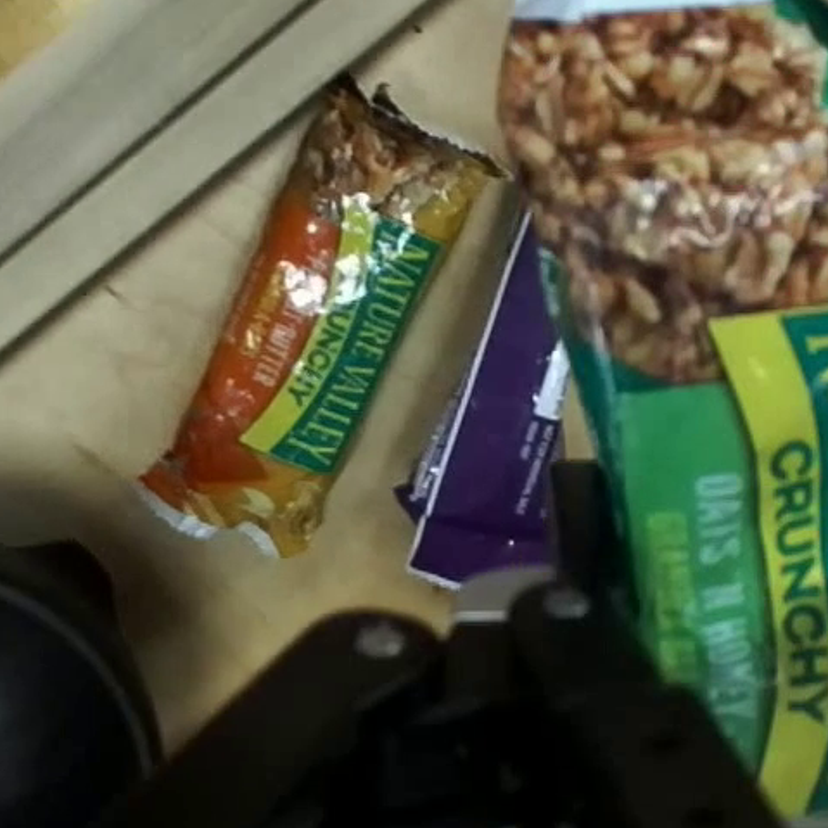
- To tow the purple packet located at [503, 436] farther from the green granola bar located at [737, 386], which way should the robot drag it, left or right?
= left
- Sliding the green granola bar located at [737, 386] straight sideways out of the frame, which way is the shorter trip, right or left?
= right
